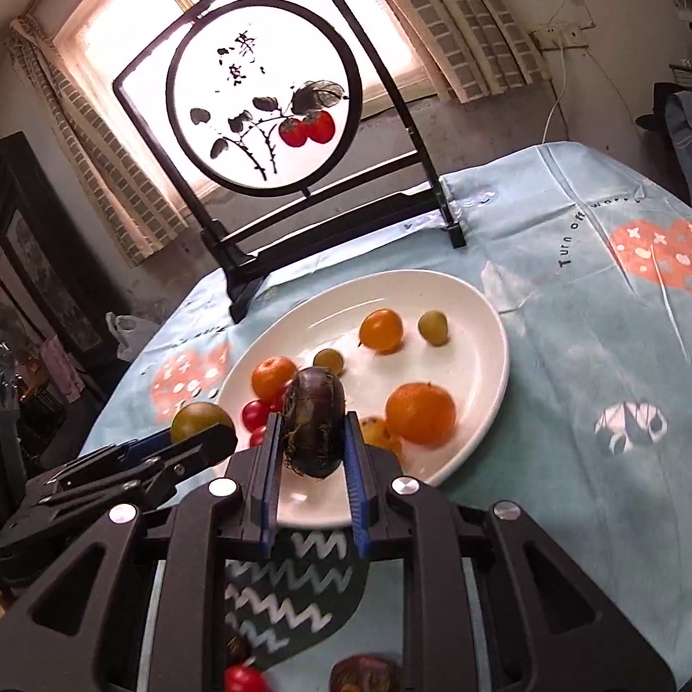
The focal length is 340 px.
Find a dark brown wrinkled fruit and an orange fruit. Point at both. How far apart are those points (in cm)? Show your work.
Dark brown wrinkled fruit: at (314, 411), depth ~ 11.3 cm
Orange fruit: at (420, 411), depth ~ 18.6 cm
Difference across the image ~ 6.4 cm
Depth difference = 18.6 - 11.3 = 7.3 cm
Distance = sqrt(difference across the image**2 + depth difference**2) = sqrt(6.4**2 + 7.3**2) = 9.7 cm
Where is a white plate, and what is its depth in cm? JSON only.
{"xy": [472, 364], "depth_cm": 22.9}
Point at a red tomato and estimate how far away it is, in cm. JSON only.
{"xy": [256, 411], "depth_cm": 27.5}
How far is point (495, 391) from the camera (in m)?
0.177
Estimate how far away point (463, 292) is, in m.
0.262
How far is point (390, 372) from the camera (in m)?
0.274
